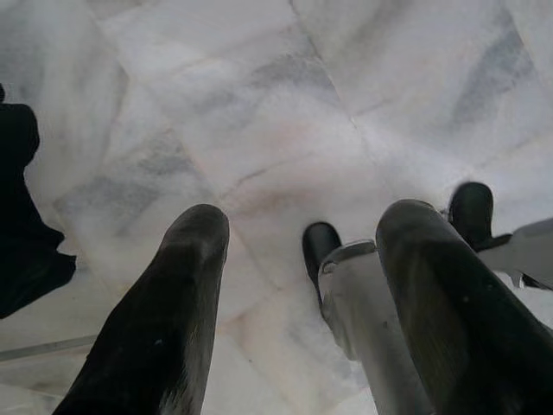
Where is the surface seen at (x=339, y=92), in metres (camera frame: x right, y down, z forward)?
(0.107, -0.206, 0.599)

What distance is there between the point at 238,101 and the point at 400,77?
285 mm

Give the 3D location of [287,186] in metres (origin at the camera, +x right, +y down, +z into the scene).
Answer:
(0.017, -0.045, 0.617)

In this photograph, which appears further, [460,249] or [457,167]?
[457,167]

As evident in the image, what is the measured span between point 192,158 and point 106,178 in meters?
0.164

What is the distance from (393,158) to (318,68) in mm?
204

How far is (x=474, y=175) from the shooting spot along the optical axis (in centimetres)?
61.2

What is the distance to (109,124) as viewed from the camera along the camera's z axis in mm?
619

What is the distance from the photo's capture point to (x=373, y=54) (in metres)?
0.591

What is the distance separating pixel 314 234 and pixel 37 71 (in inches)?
22.67

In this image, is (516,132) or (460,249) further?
(516,132)

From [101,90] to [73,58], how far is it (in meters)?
0.075

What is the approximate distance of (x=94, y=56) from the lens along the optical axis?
60.7cm

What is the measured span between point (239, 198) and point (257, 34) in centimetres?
28.6

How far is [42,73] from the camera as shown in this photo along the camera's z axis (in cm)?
61.5

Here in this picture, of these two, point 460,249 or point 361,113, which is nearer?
point 460,249

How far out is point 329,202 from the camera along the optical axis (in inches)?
24.31

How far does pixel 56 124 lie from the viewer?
24.54 inches

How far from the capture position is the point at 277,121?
0.606 m

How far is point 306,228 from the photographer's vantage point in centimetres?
62.4

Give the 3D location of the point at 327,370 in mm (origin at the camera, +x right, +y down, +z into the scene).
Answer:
(94, 297, 647)
